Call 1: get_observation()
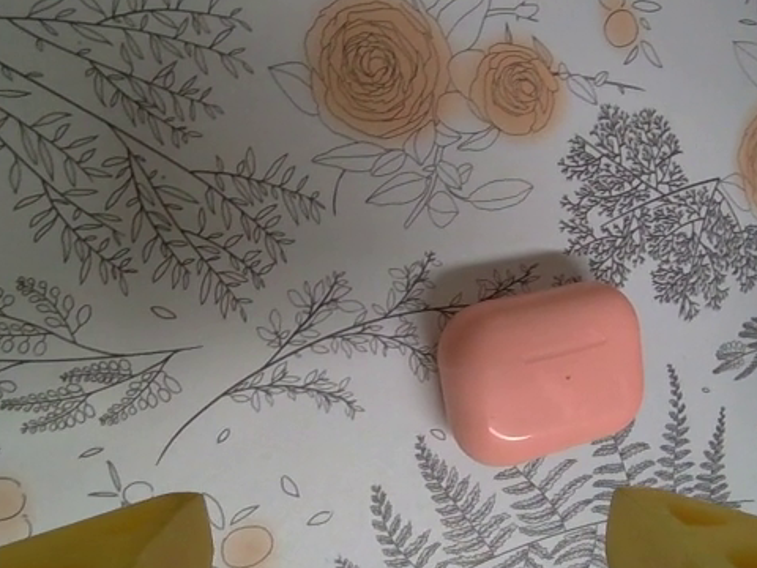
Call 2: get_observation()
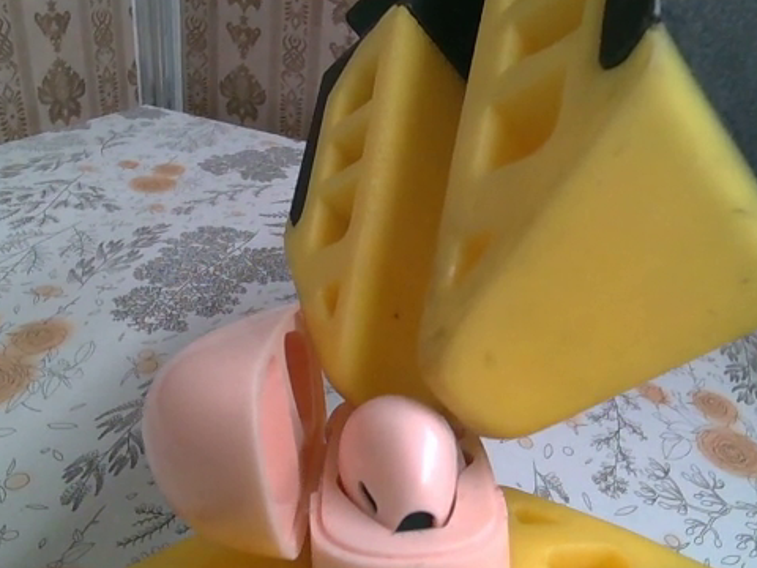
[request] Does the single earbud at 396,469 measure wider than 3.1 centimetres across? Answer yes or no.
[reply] no
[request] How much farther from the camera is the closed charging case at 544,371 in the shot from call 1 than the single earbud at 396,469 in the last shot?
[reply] 10.1 centimetres
